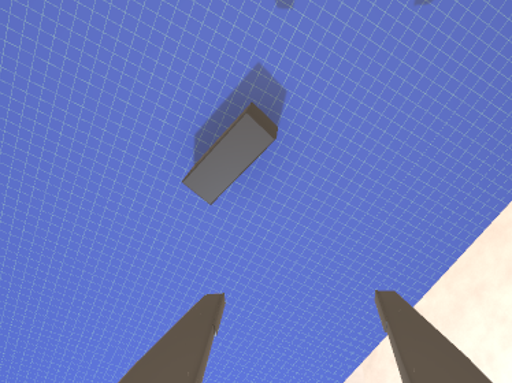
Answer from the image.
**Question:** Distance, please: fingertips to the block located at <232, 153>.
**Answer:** Distance is 0.121 meters.

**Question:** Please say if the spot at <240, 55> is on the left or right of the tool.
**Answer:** Should be left.

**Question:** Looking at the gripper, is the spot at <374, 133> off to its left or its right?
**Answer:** Hmm, right.

